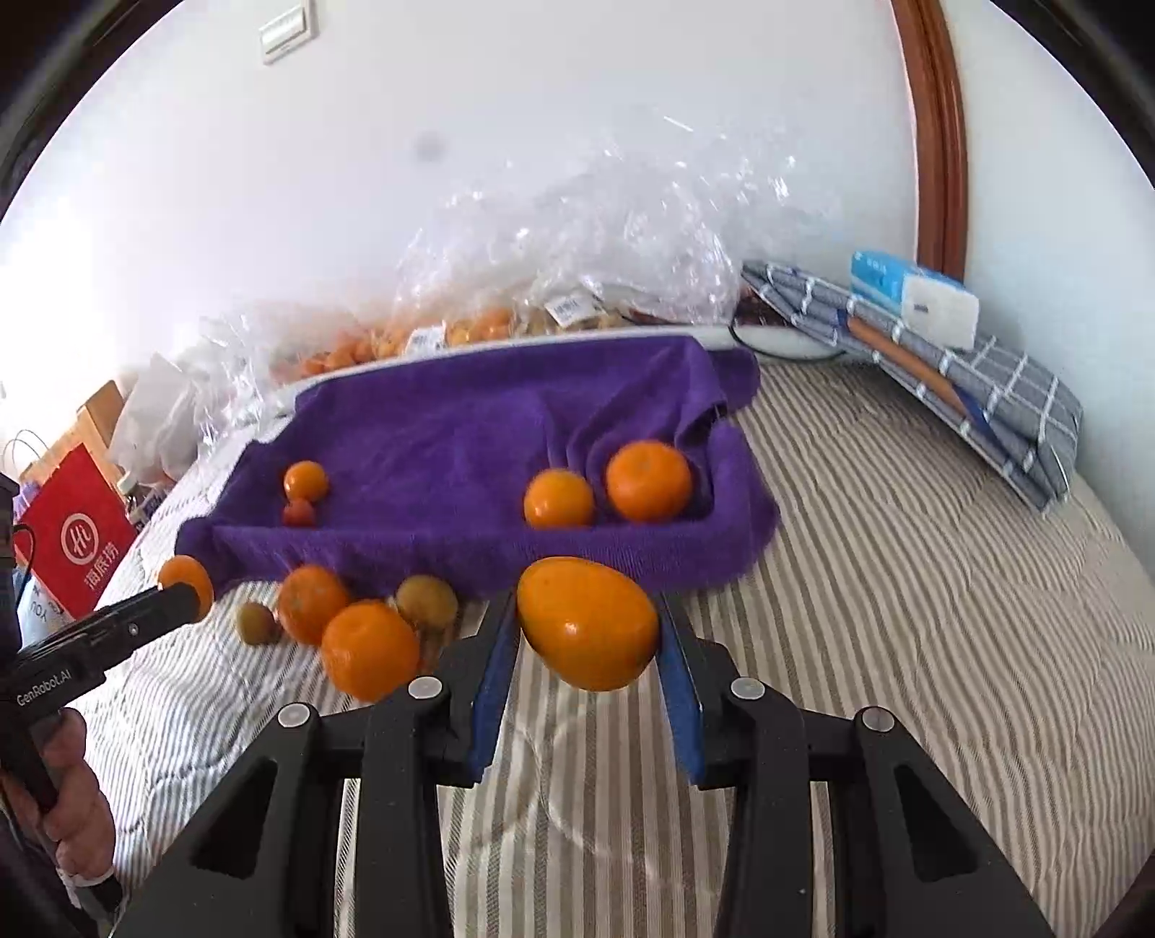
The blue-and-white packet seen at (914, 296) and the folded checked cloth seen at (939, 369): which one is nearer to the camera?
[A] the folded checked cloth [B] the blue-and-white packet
[A] the folded checked cloth
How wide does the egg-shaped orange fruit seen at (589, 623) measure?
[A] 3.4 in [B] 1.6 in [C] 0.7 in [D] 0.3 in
[B] 1.6 in
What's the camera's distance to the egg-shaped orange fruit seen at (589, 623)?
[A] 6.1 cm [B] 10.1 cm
[B] 10.1 cm
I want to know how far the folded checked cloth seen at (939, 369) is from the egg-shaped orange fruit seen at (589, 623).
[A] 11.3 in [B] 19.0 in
[A] 11.3 in
